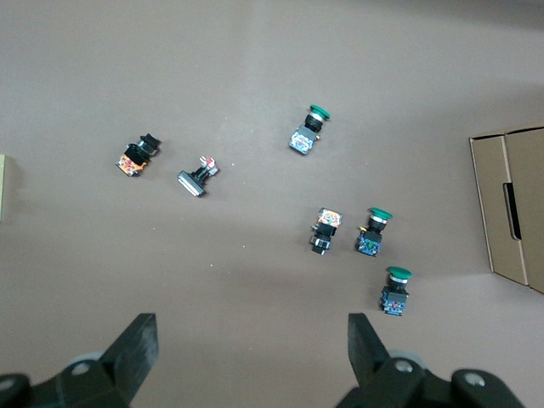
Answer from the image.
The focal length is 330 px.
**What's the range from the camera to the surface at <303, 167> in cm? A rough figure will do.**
57 centimeters

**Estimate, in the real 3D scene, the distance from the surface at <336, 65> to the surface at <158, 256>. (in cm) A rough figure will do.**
45 centimeters

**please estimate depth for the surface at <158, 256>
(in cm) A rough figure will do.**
58 centimeters

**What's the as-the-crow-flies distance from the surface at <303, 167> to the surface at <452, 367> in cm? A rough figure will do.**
45 centimeters

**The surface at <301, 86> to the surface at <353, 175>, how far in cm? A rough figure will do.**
18 centimeters

